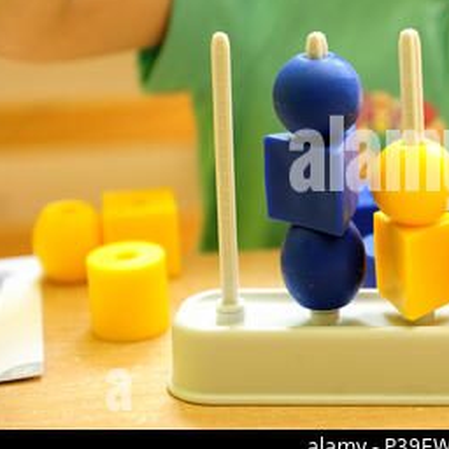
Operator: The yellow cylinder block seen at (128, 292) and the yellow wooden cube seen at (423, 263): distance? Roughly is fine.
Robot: In the real scene, the yellow cylinder block seen at (128, 292) and the yellow wooden cube seen at (423, 263) are separated by 17 centimetres, point to point.
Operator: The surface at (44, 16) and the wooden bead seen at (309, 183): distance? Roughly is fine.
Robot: In the real scene, the surface at (44, 16) and the wooden bead seen at (309, 183) are separated by 30 centimetres, point to point.
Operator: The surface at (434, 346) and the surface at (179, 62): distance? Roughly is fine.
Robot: In the real scene, the surface at (434, 346) and the surface at (179, 62) are separated by 39 centimetres, point to point.
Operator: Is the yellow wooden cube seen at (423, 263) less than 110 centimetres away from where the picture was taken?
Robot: Yes
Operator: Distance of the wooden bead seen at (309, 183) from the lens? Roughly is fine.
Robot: Measured from the camera, the wooden bead seen at (309, 183) is 64 centimetres away.
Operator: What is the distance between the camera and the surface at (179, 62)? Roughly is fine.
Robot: From where the picture was taken, the surface at (179, 62) is about 97 centimetres away.
